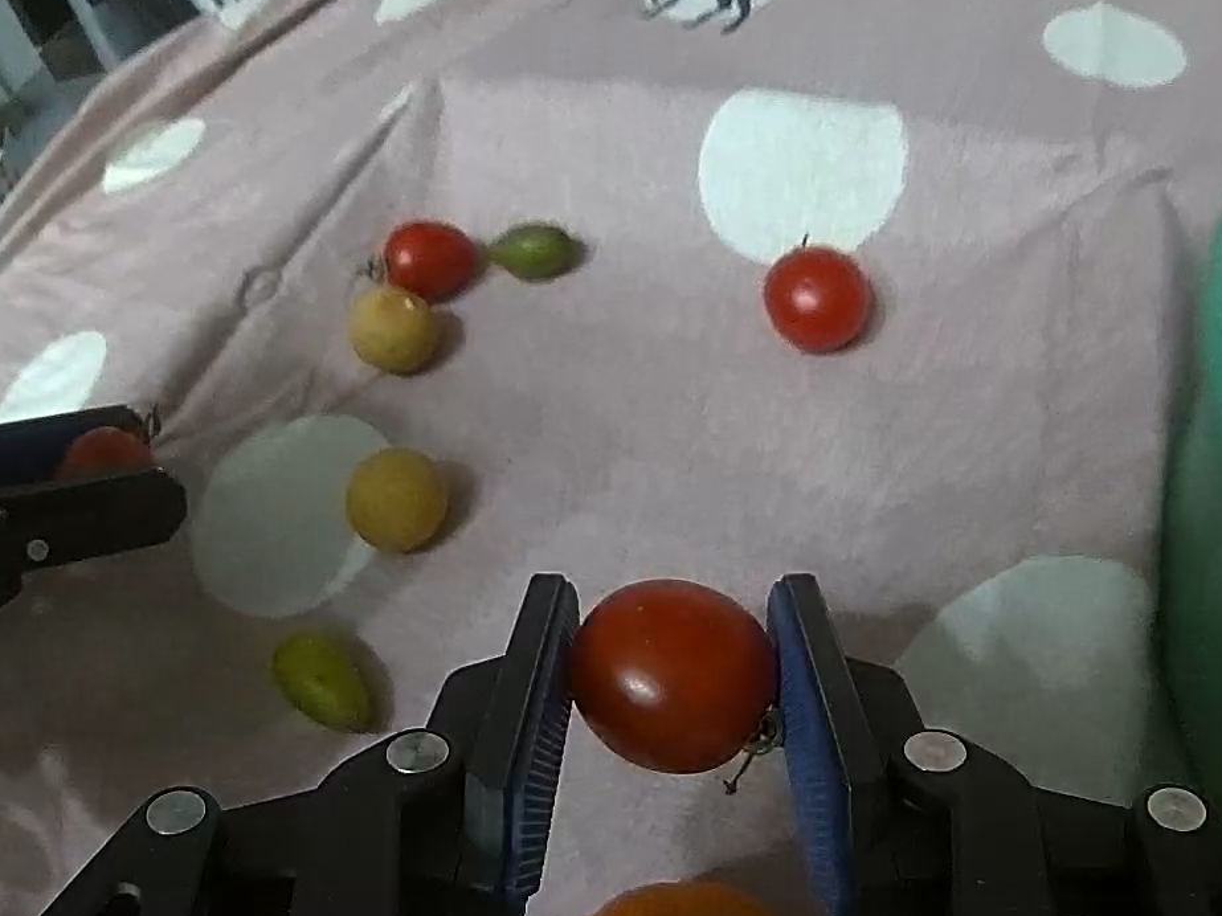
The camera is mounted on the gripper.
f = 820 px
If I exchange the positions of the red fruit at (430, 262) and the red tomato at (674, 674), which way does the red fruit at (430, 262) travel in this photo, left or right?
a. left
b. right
b
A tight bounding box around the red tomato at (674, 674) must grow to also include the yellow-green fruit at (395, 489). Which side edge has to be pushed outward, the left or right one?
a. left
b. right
a
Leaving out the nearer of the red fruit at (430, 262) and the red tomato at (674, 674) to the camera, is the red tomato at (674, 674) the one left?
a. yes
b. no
b
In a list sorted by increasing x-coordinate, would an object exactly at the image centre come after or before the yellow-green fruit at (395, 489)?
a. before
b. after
b
